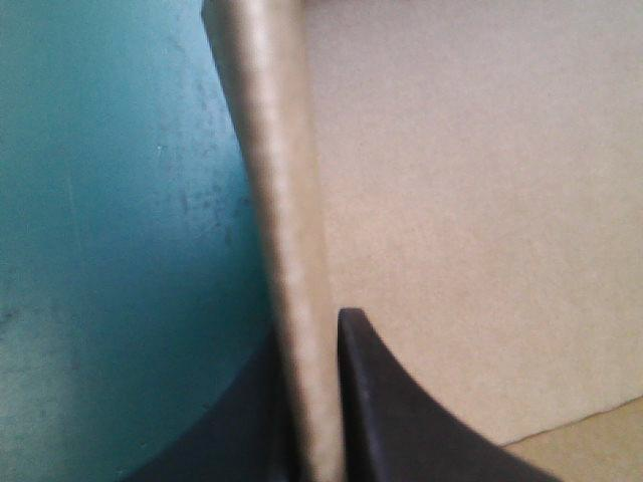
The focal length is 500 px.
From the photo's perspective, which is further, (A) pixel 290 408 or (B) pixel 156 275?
(B) pixel 156 275

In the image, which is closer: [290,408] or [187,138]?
[290,408]

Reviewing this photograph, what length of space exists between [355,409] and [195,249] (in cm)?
16.8

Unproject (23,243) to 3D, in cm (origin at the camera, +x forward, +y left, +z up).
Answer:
(22.4, 13.1, -1.2)

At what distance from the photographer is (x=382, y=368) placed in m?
0.088

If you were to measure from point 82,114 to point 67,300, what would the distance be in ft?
0.282

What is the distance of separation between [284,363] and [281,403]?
0.48 inches

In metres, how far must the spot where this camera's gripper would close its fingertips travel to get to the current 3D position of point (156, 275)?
0.135

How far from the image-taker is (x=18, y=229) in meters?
0.224

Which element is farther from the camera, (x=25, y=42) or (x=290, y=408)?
(x=25, y=42)

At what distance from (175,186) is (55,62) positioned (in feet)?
0.261

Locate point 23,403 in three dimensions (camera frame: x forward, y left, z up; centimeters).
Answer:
(21.6, 12.6, -8.1)

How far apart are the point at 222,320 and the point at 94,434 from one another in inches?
2.82

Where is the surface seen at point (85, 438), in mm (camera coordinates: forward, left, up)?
(219, 101, -97)

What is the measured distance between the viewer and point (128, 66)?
238 mm

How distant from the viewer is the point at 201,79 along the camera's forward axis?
0.241 meters

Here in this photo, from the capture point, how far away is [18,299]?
0.723 feet

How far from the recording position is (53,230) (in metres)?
0.226

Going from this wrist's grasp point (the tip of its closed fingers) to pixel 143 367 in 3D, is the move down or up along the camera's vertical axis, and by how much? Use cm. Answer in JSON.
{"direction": "down", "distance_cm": 3.7}

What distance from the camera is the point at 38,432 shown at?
0.216 m

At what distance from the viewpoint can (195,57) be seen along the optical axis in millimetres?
241

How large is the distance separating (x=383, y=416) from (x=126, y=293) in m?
0.183

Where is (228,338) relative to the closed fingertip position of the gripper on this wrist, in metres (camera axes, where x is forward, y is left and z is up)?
(0.113, 0.043, -0.026)

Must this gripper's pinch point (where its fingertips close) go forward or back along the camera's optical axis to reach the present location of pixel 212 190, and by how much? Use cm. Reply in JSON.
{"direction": "forward", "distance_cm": 12.0}

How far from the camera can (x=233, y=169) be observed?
24.1 centimetres
